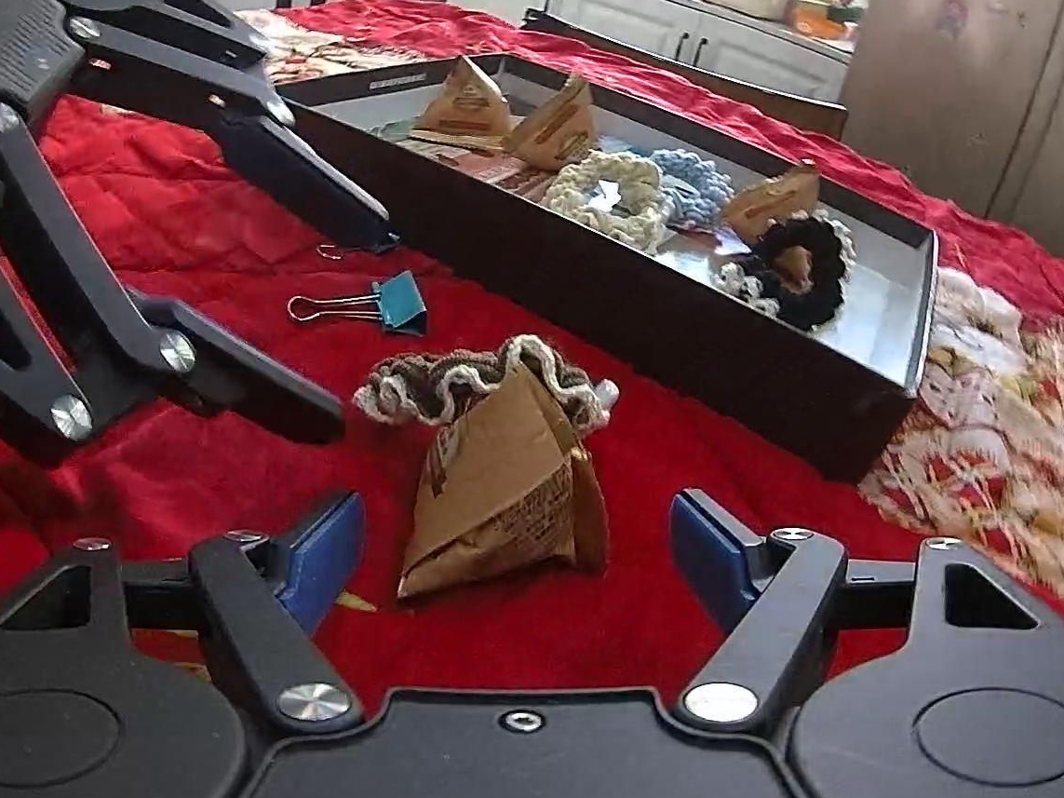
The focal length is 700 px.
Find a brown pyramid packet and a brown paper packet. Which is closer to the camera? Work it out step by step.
Brown pyramid packet: pixel (558, 134), depth ~ 37.2 cm
Brown paper packet: pixel (511, 495), depth ~ 12.9 cm
Depths: 12.9 < 37.2
Answer: brown paper packet
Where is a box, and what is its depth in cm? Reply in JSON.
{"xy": [831, 395], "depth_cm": 21.0}
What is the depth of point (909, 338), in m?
0.274
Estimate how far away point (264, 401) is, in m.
0.149
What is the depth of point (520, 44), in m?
0.694
